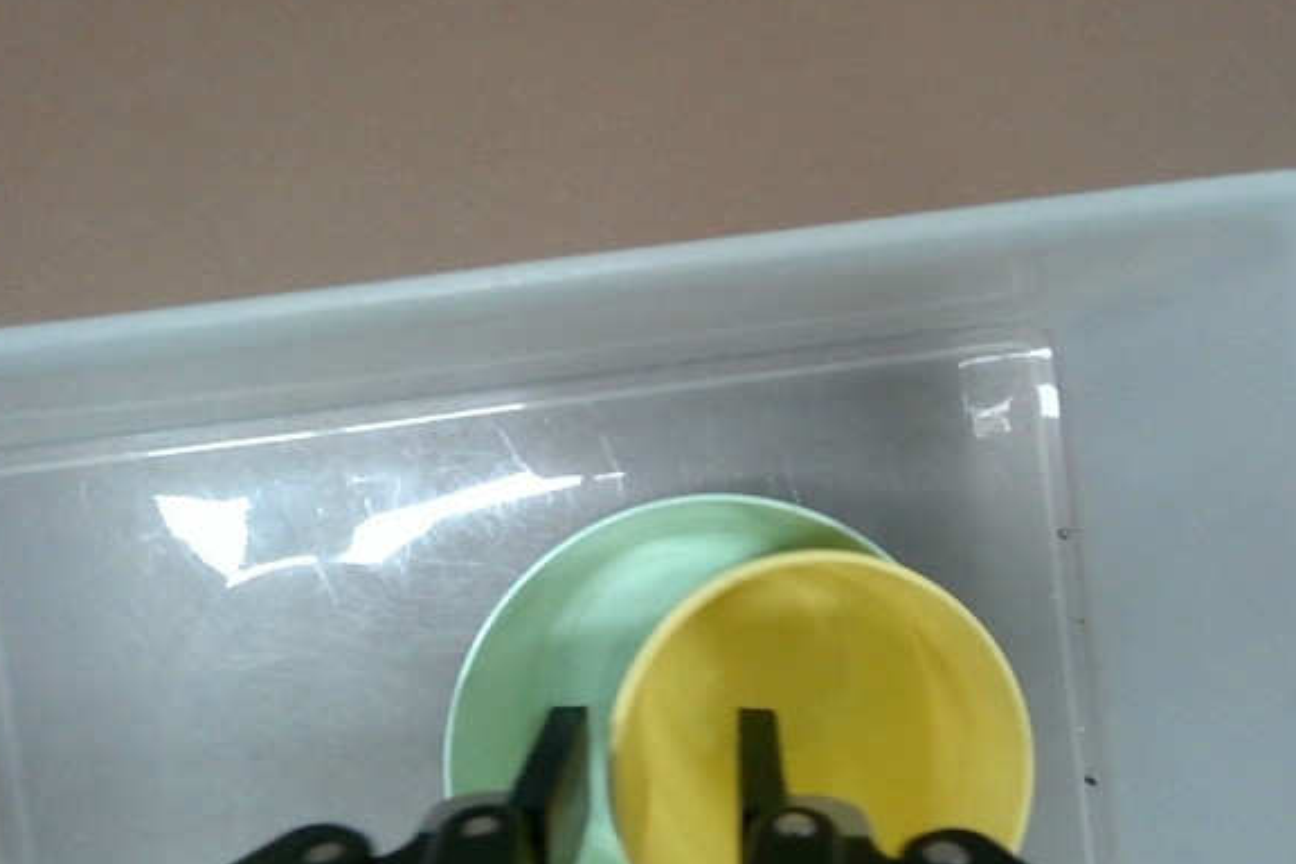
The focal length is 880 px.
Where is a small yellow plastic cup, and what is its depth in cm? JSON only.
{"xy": [894, 691], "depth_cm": 19.4}
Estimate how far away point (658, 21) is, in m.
0.237
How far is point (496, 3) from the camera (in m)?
0.235
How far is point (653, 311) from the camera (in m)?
0.167
